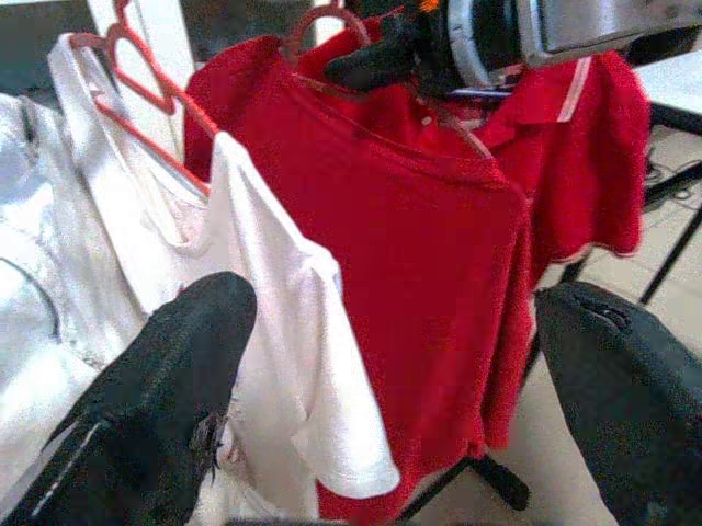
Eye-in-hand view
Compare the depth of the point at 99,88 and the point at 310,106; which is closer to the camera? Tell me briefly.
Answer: The point at 99,88, it seems.
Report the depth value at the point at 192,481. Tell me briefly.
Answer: Estimated at 7.1 centimeters.
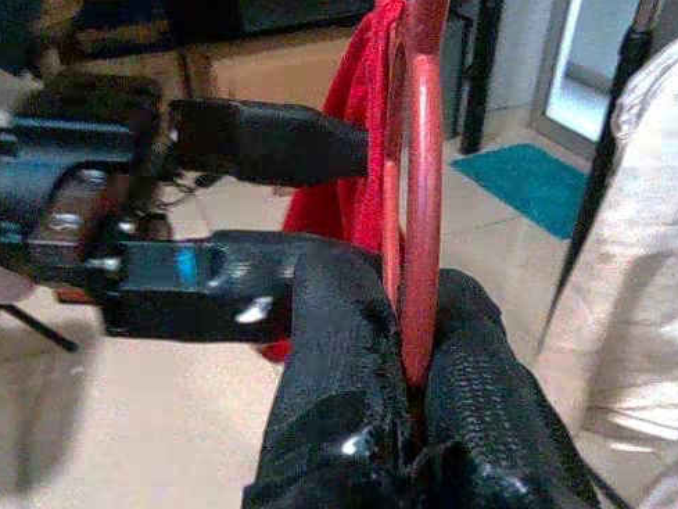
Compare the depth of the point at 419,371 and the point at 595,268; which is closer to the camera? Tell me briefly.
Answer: The point at 419,371, it seems.
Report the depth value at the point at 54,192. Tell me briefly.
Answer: Estimated at 12.9 centimeters.
